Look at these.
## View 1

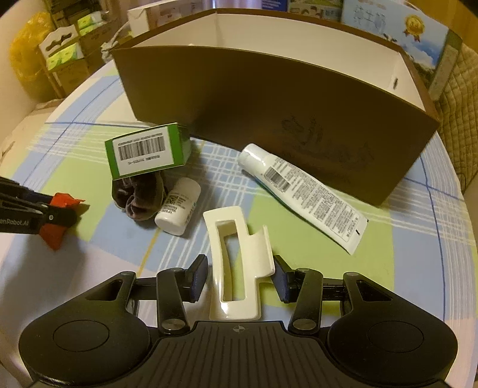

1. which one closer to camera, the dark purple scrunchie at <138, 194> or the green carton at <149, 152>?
Looks like the green carton.
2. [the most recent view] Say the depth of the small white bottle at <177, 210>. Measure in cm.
Close to 17.8 cm.
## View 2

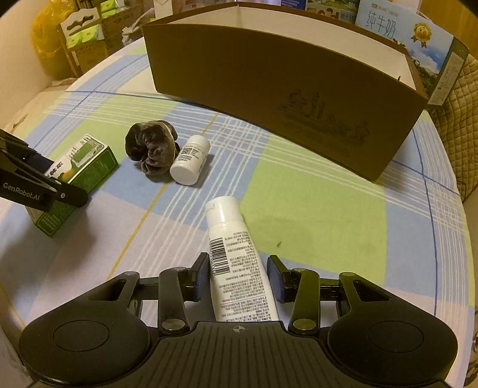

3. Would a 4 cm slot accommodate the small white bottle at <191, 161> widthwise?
yep
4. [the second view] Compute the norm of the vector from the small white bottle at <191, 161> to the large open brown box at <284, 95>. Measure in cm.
About 11.4 cm, straight-line.
